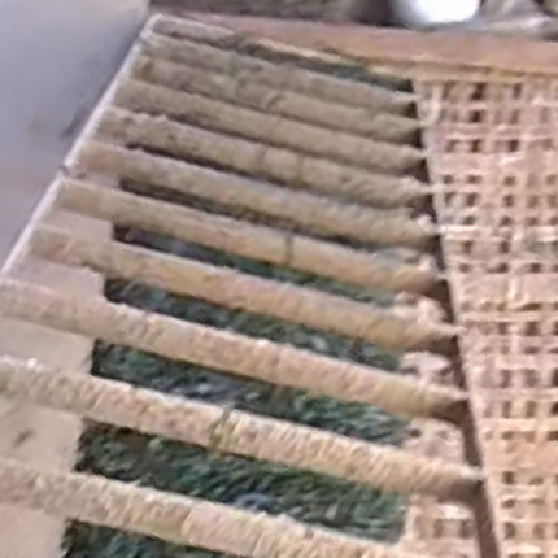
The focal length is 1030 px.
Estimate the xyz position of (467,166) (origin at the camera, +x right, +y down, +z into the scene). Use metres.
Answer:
(0.162, -0.095, 0.893)

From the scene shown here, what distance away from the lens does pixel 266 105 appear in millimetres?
792

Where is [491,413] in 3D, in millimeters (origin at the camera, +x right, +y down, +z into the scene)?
(162, 103, 776)

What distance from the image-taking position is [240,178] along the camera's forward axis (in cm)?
64.9

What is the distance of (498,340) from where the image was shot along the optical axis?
80.8 centimetres

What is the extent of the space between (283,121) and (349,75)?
0.500ft

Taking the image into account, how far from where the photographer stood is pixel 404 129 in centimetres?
80.0

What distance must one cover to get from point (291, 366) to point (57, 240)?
5.51 inches

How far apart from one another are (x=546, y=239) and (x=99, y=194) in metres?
0.42

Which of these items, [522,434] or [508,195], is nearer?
[522,434]

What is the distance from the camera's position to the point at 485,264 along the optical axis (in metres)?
0.85

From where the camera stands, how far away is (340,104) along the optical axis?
821 millimetres

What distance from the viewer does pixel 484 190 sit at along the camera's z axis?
88.1 cm

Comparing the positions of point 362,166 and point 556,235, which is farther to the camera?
point 556,235

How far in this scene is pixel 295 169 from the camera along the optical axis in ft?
2.29

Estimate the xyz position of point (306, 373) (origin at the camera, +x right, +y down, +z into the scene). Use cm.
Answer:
(1.3, 4.4, 48.2)

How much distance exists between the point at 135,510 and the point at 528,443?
455mm

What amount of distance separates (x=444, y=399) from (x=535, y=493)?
288 millimetres

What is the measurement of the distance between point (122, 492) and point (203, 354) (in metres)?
0.12

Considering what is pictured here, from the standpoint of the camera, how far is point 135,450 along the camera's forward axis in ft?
2.32
